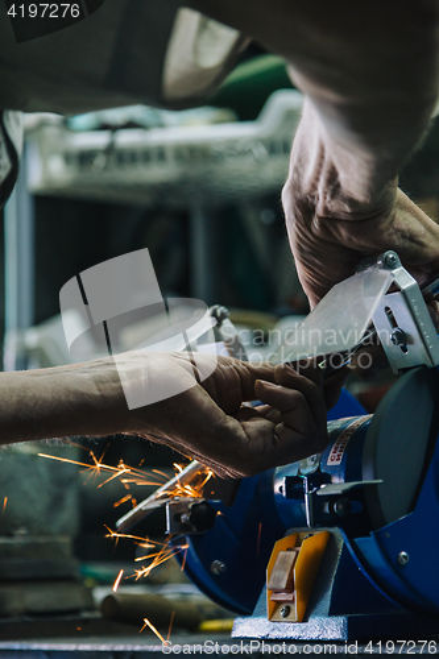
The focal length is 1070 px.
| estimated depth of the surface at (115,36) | 0.772 m |
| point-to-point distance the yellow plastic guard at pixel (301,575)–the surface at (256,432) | 0.132 m |
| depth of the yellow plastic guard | 0.917 m |
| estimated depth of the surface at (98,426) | 0.871 m |
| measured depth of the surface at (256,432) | 0.896 m |
